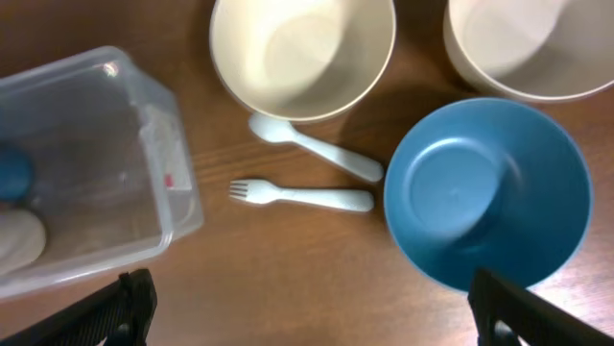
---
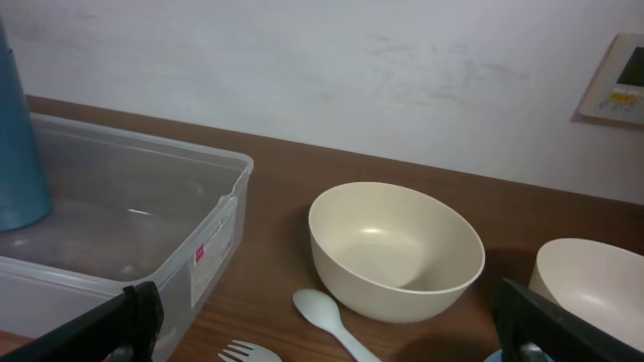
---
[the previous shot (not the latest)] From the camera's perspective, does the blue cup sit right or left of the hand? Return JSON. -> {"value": "right"}
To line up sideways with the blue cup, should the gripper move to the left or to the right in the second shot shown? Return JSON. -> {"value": "left"}
